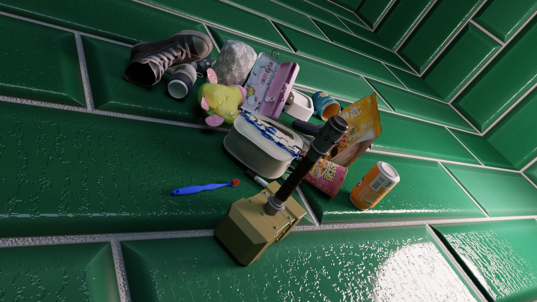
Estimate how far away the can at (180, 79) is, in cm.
108.0
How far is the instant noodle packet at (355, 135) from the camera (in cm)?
118.4
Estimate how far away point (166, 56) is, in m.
0.969
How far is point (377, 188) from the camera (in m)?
1.069
